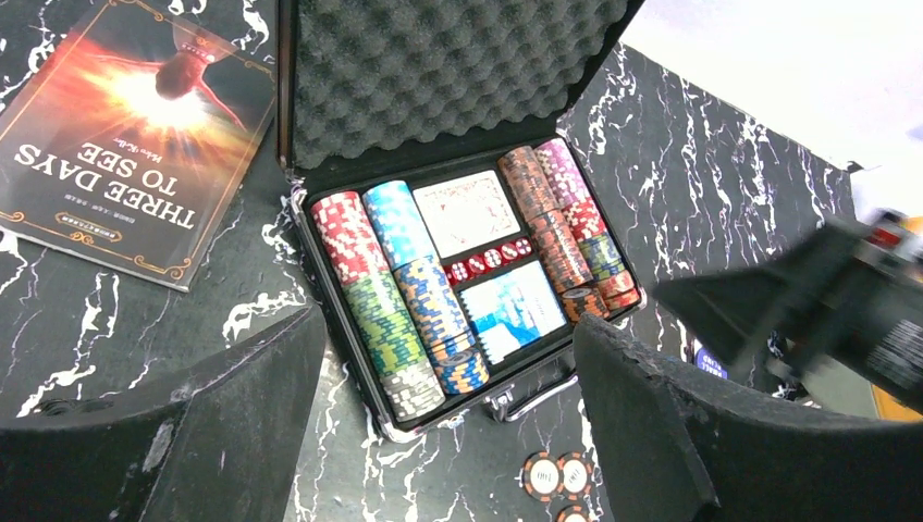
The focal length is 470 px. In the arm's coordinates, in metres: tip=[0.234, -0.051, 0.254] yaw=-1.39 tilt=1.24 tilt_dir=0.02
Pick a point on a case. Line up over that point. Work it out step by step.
Case: pixel (428, 149)
Going straight down, the gripper lands at: (317, 383)
Error right in the image ~ 0.070 m
Error up in the image ~ 0.198 m
Image right, in the arm's axes = (cos(yaw), sin(yaw)) = (cos(-1.39), sin(-1.39)) = (0.180, -0.984)
Image up, in the arm's axes = (-sin(yaw), cos(yaw)) = (0.984, 0.180)
Move = error right * image right + error up * image up = 0.070 * (0.180, -0.984) + 0.198 * (0.984, 0.180) = (0.207, -0.033) m
New position = tip + move = (0.234, -0.051) + (0.207, -0.033) = (0.441, -0.084) m
Distance to move = sqrt(0.207**2 + (-0.033)**2) = 0.210 m
Lined up before the move (within 0.02 m)? 0.210 >= 0.02, so no
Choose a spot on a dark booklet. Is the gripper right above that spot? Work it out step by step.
Dark booklet: pixel (139, 114)
Going straight down, the gripper lands at: (317, 383)
Error right in the image ~ -0.150 m
Error up in the image ~ 0.189 m
Image right, in the arm's axes = (cos(yaw), sin(yaw)) = (cos(-1.39), sin(-1.39)) = (0.180, -0.984)
Image up, in the arm's axes = (-sin(yaw), cos(yaw)) = (0.984, 0.180)
Move = error right * image right + error up * image up = -0.150 * (0.180, -0.984) + 0.189 * (0.984, 0.180) = (0.159, 0.182) m
New position = tip + move = (0.234, -0.051) + (0.159, 0.182) = (0.393, 0.131) m
Distance to move = sqrt(0.159**2 + 0.182**2) = 0.242 m
Lined up (within 0.02 m)? 0.242 >= 0.02, so no
